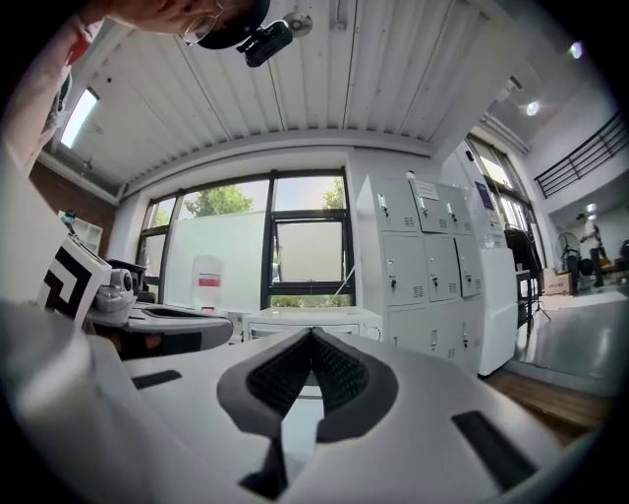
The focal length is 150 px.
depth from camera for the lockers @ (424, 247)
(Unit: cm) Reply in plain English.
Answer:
About 82.2 cm from the camera.
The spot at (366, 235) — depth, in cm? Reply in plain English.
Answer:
The camera is 109.7 cm from the spot at (366, 235).
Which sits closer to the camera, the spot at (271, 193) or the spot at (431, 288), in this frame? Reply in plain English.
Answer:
That would be the spot at (431, 288).
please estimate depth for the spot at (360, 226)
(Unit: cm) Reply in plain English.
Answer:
126.4 cm from the camera.
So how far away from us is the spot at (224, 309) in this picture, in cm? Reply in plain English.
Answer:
Looks like 156.5 cm.
